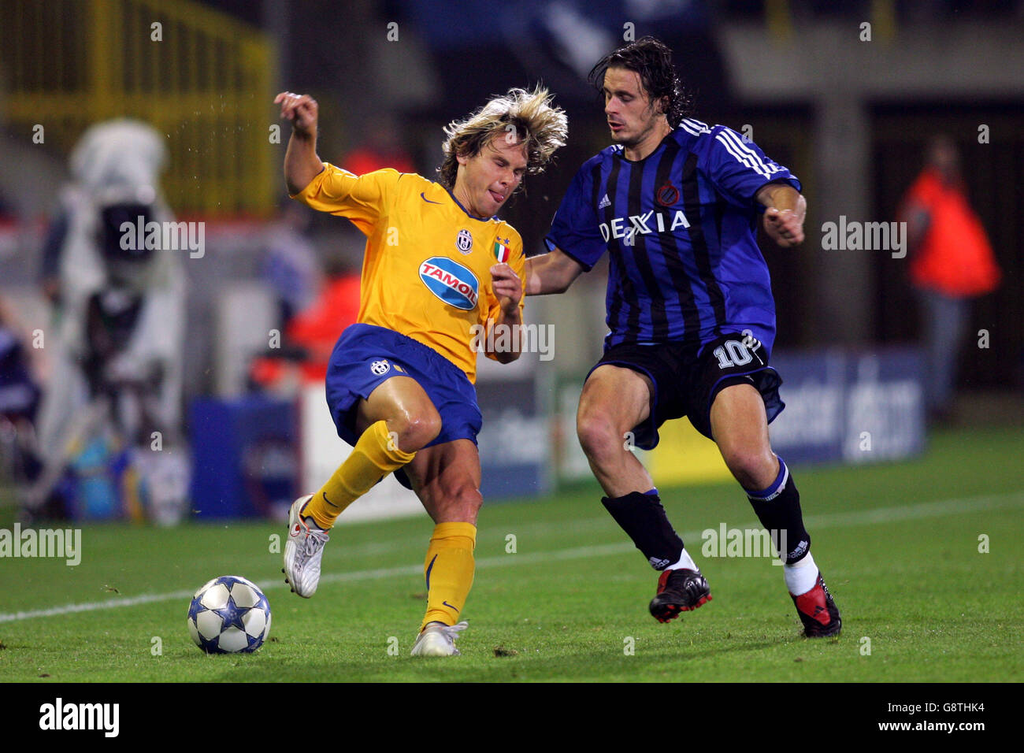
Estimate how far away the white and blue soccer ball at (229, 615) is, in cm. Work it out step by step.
Opposite edges: (187, 616), (271, 616)
Physical size ≈ 28.2 cm
Apparent size = 271 − 187 = 84 px
Focal length ≈ 1580 px
Distance from the camera = focal length × physical size / apparent size = 1580 × 28.2 / 84 = 530.4 cm
